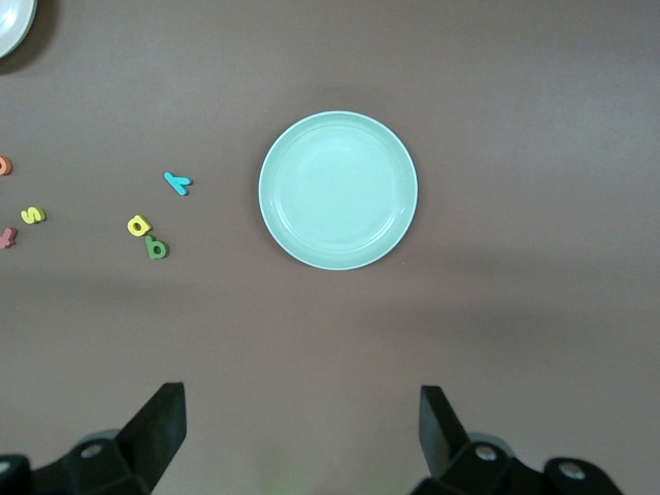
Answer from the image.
Query: Pick the farther one: point (444,108) or point (573,374). Tell me briefly.
Result: It's point (573,374).
Query: Which one is closer up, point (638,382) or point (433,97)? Tell me briefly.
Result: Point (433,97).
Query: how far point (216,325) from point (638,382)
Give it in inches. Tell me briefly.
Result: Best guess: 25 inches.
Query: Tell me the distance from the viewpoint to point (216,325). Give it in inches. Tell me briefly.
Result: It's about 22 inches away.
Query: What depth would a depth sensor at the camera report for point (384,246)? Give it in inches. Tell me briefly.
Result: 21 inches from the camera.
Query: If I'm looking through this camera, how far away is point (286,111)? Give it in inches. Tell me briefly.
Result: Roughly 20 inches from the viewpoint.
